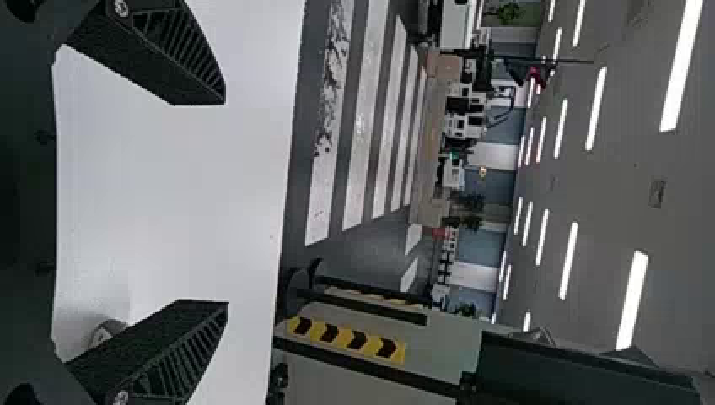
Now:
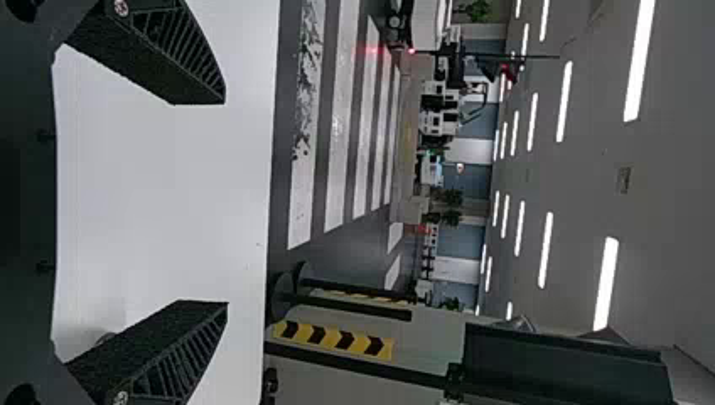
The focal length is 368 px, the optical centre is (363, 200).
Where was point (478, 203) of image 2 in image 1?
[499, 209]
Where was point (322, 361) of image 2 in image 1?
[334, 361]
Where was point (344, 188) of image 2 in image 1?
[365, 186]
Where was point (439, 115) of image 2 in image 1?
[464, 118]
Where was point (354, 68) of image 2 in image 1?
[380, 67]
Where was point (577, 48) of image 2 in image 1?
[612, 54]
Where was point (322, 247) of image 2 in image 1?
[340, 245]
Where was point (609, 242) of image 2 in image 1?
[638, 257]
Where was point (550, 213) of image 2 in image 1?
[575, 223]
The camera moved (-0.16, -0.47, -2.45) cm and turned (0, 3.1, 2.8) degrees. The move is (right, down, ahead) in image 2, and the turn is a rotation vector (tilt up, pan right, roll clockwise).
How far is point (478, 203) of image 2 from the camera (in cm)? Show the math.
In image 1: (499, 209)
Lens distortion: small
With the camera's turn undone = (499, 209) rotated by (0, -3.1, -2.8) degrees = (477, 203)
Disparity in x = 477 - 478 = -1 px, too small to triangulate
Depth ≈ 1278.1 cm
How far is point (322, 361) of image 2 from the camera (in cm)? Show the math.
In image 1: (334, 361)
Lens distortion: small
With the camera's turn undone = (334, 361) rotated by (0, -3.1, -2.8) degrees = (322, 364)
Disparity in y = 364 - 361 = 3 px, too small to triangulate
Depth ≈ 151.0 cm
